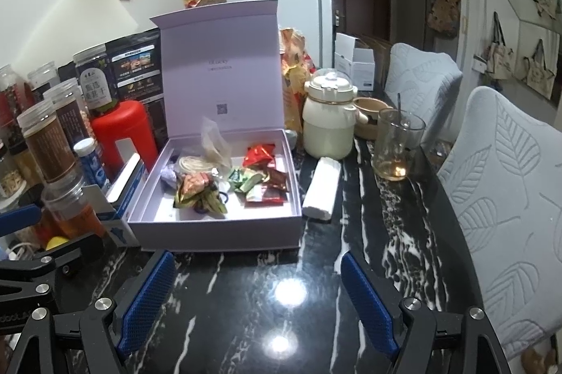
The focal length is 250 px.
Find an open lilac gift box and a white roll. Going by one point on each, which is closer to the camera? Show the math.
Open lilac gift box: pixel (219, 231), depth: about 29.2 cm
White roll: pixel (322, 188), depth: about 36.9 cm
Comparison: 29.2 < 36.9
Closer: open lilac gift box
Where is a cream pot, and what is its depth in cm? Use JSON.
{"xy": [328, 117], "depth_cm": 39.3}
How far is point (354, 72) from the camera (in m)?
0.743
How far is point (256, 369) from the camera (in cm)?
19.6
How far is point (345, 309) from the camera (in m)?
0.240
